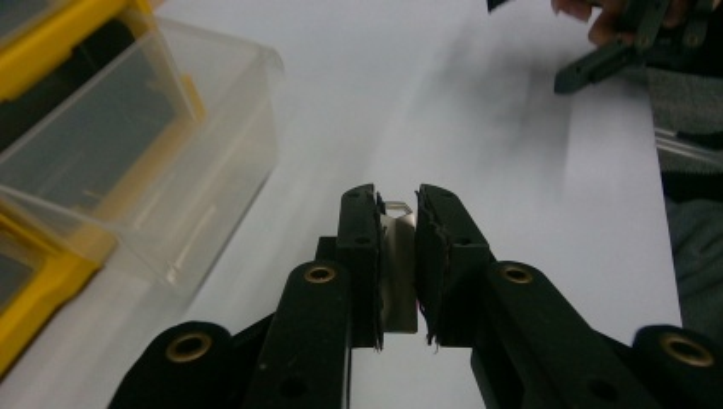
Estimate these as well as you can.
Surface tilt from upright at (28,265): 1°
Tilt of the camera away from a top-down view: 34°
